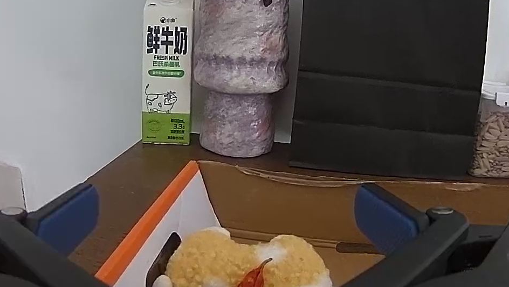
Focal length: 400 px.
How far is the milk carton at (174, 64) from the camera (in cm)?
58.3
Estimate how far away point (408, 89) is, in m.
0.490
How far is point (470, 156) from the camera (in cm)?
47.9
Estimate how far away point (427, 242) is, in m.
0.078
